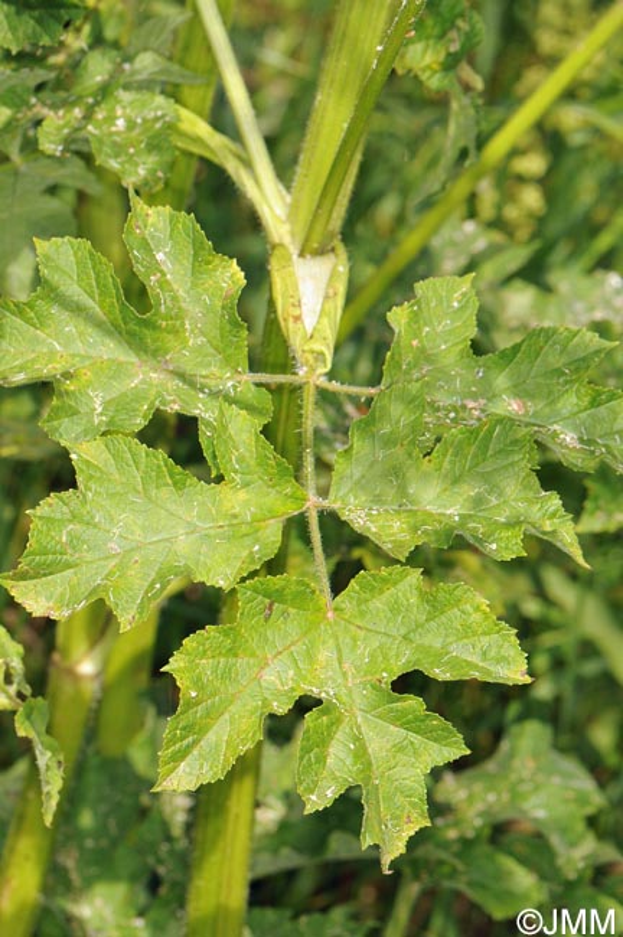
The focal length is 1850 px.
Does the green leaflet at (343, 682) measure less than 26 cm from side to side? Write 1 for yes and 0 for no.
1

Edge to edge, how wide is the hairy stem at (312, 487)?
Around 0.3 cm

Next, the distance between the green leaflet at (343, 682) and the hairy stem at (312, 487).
Around 6.9 cm

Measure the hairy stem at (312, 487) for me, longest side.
Around 7.5 cm

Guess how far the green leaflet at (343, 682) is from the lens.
Around 57.2 cm

